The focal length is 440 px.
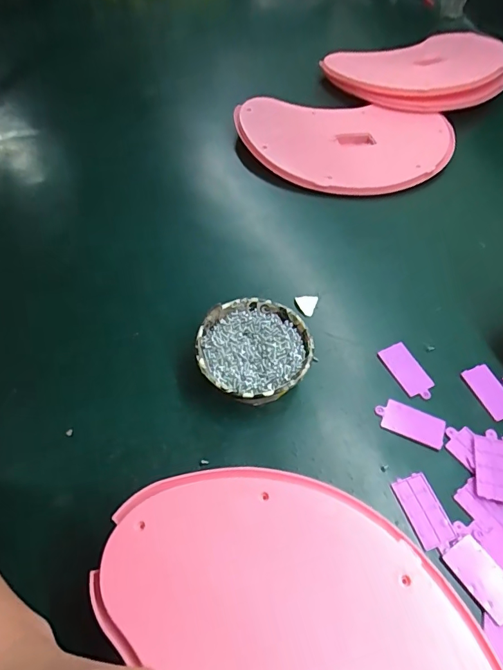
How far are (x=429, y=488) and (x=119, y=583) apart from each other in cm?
27.5

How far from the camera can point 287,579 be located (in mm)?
303

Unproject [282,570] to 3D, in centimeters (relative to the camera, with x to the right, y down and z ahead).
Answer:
(2.2, 16.3, 30.7)

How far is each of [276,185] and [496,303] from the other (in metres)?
0.334

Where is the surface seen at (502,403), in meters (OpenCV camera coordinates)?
(0.261, 0.071, 0.461)

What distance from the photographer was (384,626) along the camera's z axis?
0.283m

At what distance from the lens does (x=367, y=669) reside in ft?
0.885

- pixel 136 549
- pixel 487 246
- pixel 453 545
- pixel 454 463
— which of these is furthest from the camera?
pixel 487 246

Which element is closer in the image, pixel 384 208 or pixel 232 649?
pixel 232 649

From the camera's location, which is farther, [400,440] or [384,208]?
[384,208]

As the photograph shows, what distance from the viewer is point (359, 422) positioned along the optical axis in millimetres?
440

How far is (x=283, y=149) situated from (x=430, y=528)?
528mm

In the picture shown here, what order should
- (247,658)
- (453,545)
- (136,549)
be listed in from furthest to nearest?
(453,545) → (136,549) → (247,658)

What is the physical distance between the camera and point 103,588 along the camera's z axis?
0.303 metres

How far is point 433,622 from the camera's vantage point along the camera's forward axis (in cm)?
28.3

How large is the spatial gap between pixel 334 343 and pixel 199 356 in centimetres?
15.6

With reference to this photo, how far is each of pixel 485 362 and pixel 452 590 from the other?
10.40 inches

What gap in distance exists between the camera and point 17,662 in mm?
228

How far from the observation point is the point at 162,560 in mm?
313

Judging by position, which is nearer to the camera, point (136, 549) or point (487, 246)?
point (136, 549)

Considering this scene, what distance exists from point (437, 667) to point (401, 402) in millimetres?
233

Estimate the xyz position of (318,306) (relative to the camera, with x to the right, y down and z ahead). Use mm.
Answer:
(79, -34, 524)

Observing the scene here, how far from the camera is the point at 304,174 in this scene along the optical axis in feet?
2.060
